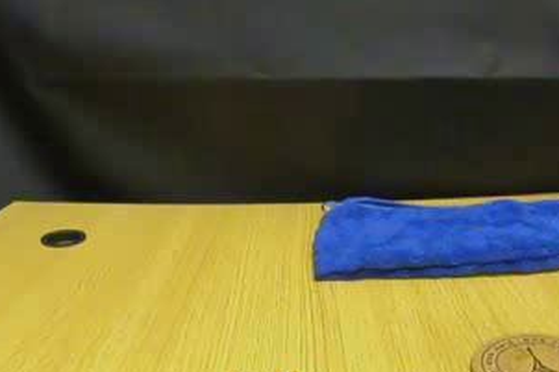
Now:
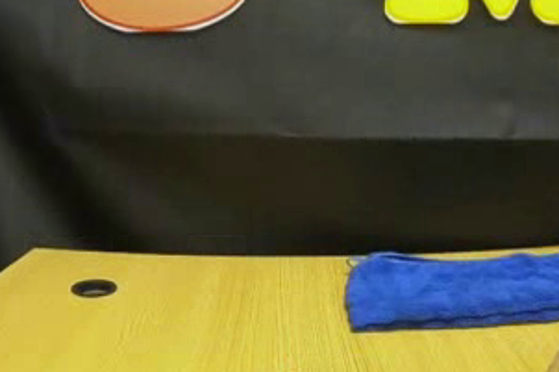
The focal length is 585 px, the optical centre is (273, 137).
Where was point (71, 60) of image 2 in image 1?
[43, 10]
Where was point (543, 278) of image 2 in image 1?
[525, 226]
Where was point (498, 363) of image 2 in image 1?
[467, 316]
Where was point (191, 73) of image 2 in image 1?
[162, 18]
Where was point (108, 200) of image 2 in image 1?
[85, 149]
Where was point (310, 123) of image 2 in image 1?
[282, 65]
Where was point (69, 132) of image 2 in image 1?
[45, 84]
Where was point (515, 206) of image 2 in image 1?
[501, 149]
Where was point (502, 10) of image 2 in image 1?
out of view
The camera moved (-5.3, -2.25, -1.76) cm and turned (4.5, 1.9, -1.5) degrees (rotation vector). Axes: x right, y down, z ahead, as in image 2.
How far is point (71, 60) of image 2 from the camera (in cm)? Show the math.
Same point in image 1: (43, 10)
Lens distortion: too large to triangulate
Depth ≈ 72.7 cm
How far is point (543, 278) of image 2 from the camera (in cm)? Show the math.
Same point in image 1: (525, 226)
Lens distortion: too large to triangulate
Depth ≈ 54.7 cm
